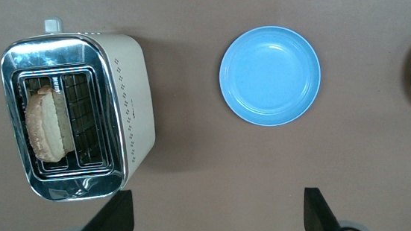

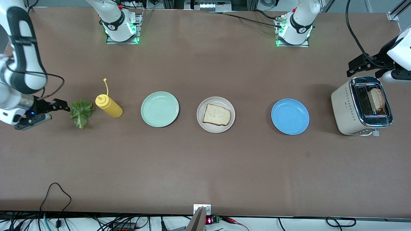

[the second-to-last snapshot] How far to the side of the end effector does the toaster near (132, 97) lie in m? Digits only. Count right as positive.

-0.164

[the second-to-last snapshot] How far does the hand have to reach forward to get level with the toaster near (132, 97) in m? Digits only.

0.308

